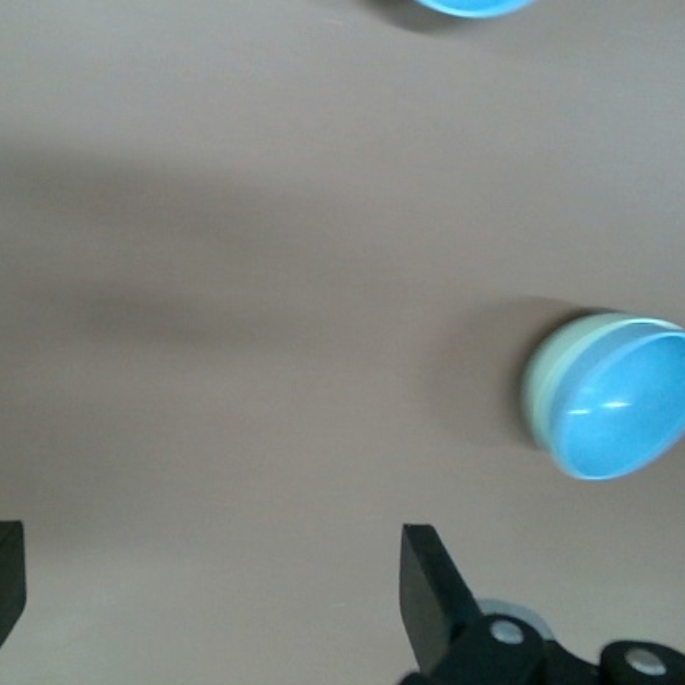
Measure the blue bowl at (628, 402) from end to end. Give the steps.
True size ~ 13.7 cm
Edges: (548, 454), (676, 326)
Apparent size = sqrt((676 - 548)**2 + (454 - 326)**2) = 181 px
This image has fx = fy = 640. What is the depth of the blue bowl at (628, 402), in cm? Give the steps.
Depth = focal length * true size / apparent size = 640 * 13.7 / 181 = 48.4 cm
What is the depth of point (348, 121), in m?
0.426
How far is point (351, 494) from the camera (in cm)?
54.1
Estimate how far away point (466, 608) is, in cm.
11.5
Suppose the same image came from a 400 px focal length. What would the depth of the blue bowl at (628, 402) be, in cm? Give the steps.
Depth = focal length * true size / apparent size = 400 * 13.7 / 181 = 30.3 cm
